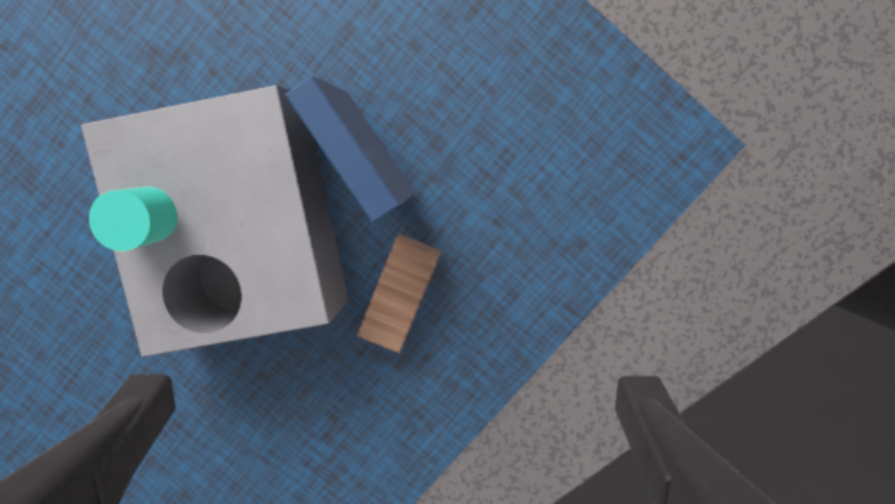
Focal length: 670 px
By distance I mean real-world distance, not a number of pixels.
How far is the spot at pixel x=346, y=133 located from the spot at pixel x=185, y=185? around 0.089 metres
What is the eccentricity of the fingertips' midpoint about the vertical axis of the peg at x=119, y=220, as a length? around 0.133 metres
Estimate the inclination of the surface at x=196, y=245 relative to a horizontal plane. around 0 degrees
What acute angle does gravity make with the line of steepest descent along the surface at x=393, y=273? around 90 degrees
